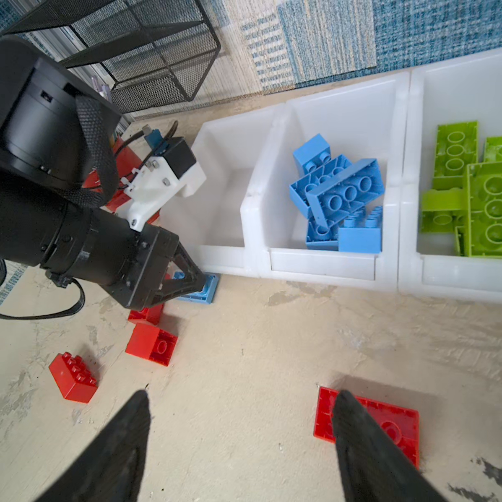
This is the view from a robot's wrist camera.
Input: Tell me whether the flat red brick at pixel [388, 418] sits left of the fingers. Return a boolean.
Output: False
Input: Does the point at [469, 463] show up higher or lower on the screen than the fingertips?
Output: Lower
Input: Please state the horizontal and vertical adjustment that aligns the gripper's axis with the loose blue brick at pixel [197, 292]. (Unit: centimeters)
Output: left by 4.4 and down by 8.8
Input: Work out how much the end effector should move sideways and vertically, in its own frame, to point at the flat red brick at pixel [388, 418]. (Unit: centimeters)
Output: right by 9.9 and down by 9.1
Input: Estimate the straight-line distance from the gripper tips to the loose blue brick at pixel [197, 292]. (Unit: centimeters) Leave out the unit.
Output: 21.4
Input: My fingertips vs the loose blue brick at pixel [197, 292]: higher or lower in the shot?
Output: Lower
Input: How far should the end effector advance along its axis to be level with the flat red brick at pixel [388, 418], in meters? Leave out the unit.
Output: 0.057
